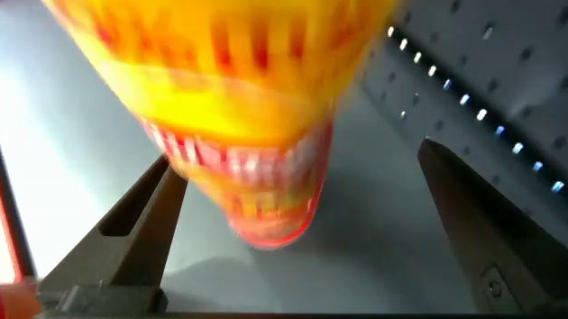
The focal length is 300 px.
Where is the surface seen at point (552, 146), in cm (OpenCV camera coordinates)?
(15.6, -0.8, 17.2)

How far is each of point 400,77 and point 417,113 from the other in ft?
0.095

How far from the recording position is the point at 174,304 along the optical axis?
0.639ft

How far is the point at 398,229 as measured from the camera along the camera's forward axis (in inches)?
8.45

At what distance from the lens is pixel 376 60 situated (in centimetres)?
22.9

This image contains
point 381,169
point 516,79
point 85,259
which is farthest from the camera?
point 381,169

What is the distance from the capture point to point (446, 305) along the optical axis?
195 mm

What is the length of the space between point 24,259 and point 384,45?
0.309 meters

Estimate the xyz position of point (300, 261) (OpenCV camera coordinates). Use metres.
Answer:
(0.012, 0.072, 0.205)

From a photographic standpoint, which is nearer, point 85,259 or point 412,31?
point 85,259

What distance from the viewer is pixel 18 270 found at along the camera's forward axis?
0.208m

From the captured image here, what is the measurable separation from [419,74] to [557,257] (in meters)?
0.163

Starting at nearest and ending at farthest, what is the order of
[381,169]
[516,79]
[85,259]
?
[85,259], [516,79], [381,169]

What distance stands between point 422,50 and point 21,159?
0.335 meters

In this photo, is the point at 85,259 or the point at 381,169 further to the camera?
the point at 381,169

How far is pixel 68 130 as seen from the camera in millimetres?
268

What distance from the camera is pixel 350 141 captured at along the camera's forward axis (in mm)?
247

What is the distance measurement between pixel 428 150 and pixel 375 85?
0.143 m

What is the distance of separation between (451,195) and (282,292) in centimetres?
13.8

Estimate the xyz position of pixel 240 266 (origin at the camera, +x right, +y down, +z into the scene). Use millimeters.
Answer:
(-30, 74, 203)

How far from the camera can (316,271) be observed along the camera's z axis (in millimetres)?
202

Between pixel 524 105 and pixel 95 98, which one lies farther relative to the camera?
pixel 95 98

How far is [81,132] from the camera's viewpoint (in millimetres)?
267
